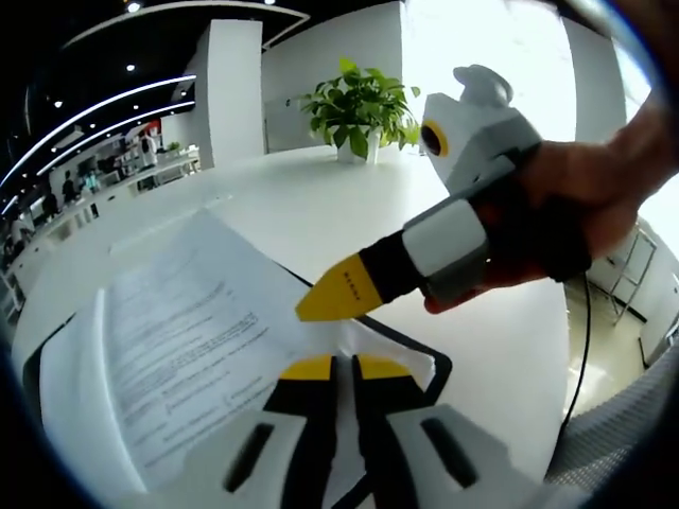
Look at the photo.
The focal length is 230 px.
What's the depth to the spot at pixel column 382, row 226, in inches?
Approximately 11.2 in

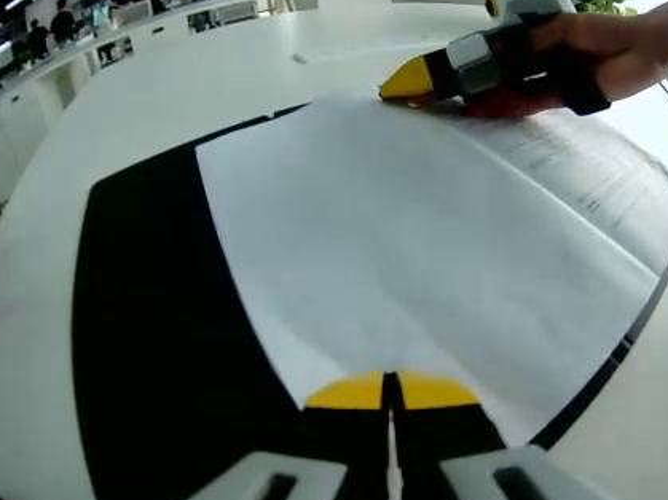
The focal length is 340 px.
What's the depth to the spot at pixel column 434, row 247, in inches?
Approximately 6.5 in

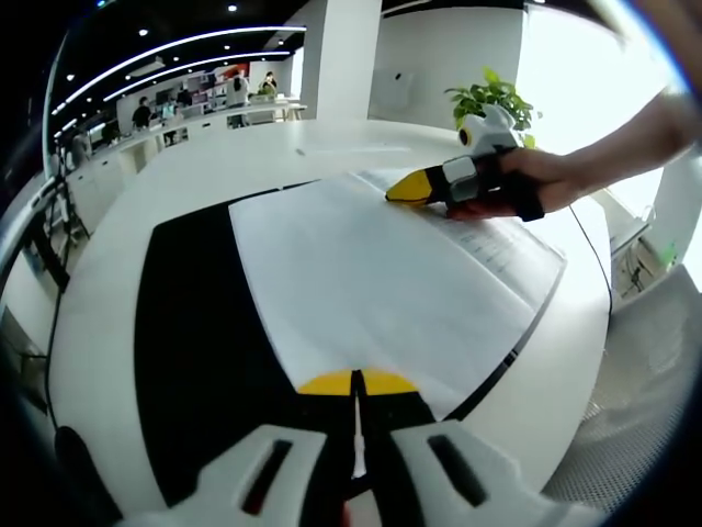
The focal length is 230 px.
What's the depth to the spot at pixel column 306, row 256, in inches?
Approximately 7.6 in

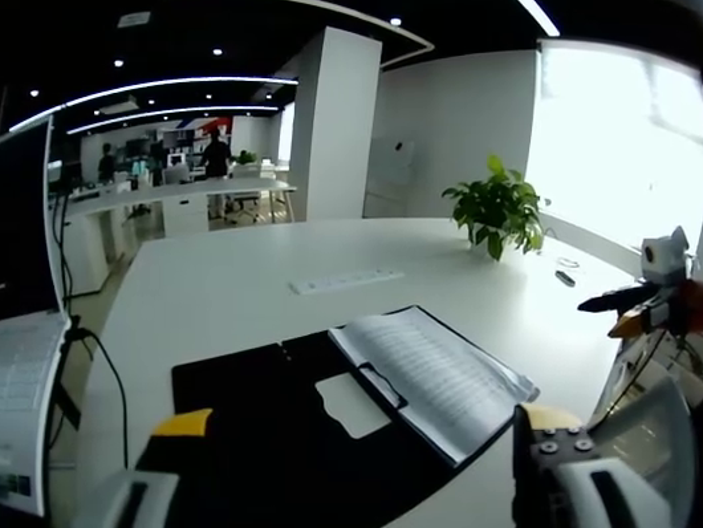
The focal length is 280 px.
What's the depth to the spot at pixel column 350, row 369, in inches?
Approximately 15.3 in

